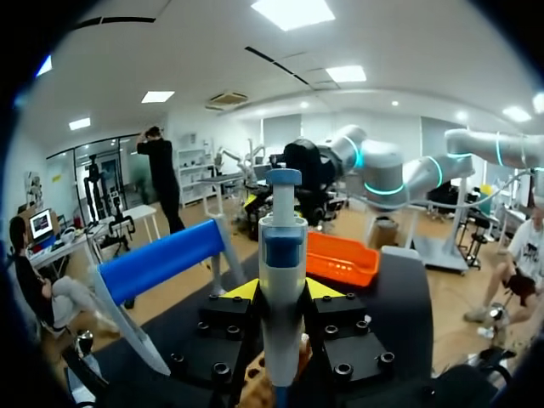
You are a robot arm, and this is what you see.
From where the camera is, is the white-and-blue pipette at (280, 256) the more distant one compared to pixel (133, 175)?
No.
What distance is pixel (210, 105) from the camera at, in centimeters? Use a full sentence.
Relative to the camera, pixel (210, 105) sits at a depth of 384.5 centimeters.
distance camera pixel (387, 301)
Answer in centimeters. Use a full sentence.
The z-distance from the camera to pixel (387, 301) is 42.3 centimeters.
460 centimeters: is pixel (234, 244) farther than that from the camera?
No.
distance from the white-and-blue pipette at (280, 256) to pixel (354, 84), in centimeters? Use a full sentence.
The real-world distance between the white-and-blue pipette at (280, 256) and pixel (354, 84) is approximately 392.0 centimeters.
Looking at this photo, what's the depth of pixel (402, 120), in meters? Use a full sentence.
The camera sees pixel (402, 120) at a depth of 3.612 meters.
